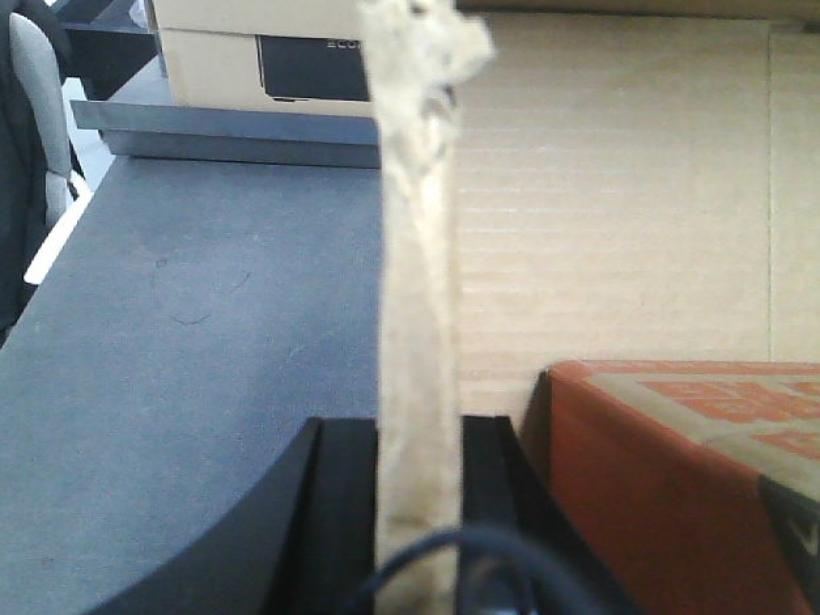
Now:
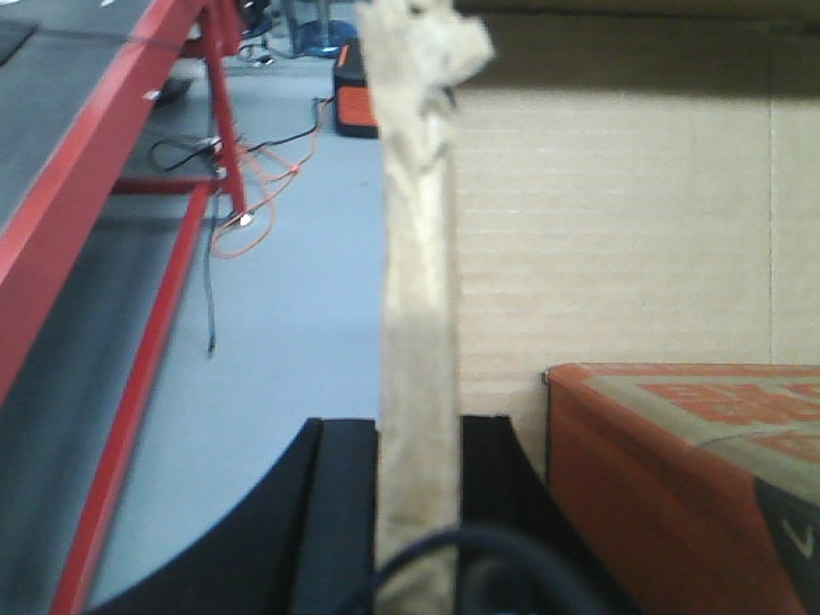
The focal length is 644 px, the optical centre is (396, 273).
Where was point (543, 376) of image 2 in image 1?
[543, 374]
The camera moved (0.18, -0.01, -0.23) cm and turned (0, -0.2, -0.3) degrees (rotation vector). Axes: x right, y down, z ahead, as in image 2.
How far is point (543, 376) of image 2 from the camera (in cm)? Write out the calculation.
Same point in image 1: (543, 374)
Lens distortion: small
Corrected for the turn = (543, 374) rotated by (0, 0.2, 0.3) degrees = (545, 375)
Parallax in x = 545 − 543 = 2 px, too small to triangulate
Depth by eye ≈ 26.3 cm
